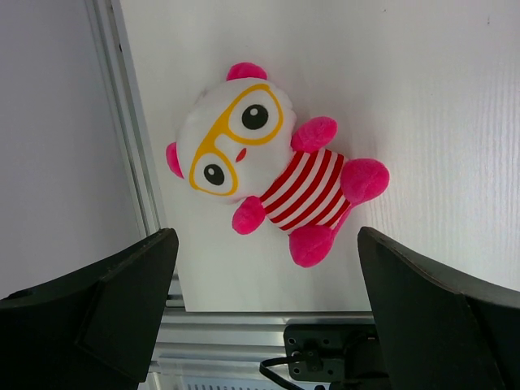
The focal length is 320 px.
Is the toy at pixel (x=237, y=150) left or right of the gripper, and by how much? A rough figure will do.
The lateral offset of the toy at pixel (x=237, y=150) from the gripper fingertips is 24 millimeters to the left.
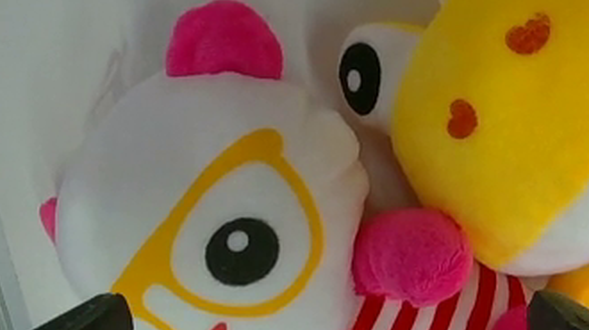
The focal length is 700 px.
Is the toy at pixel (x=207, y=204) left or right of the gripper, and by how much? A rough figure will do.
The lateral offset of the toy at pixel (x=207, y=204) from the gripper fingertips is 34 millimeters to the left.
